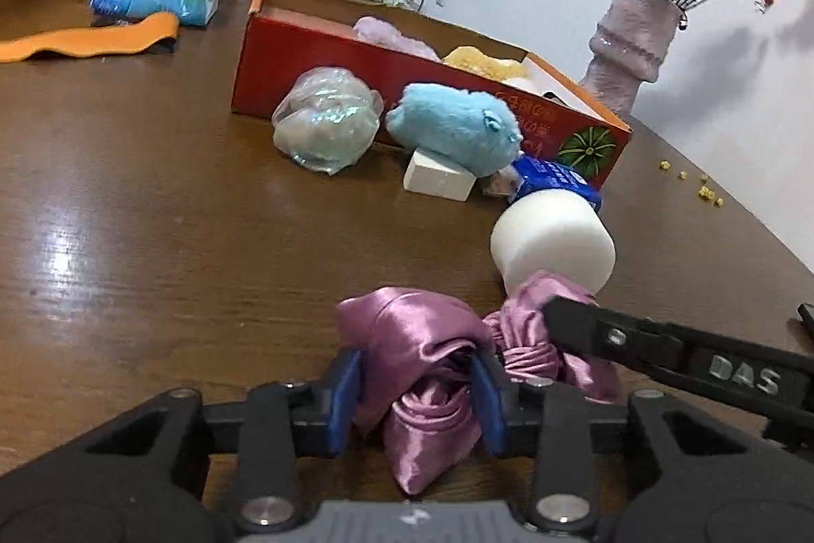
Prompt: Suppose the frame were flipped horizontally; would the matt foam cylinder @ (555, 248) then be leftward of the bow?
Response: Yes

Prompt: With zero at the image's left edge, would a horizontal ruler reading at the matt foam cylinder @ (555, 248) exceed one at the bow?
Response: Yes

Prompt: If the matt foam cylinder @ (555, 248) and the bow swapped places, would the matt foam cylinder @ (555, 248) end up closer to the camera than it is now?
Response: Yes

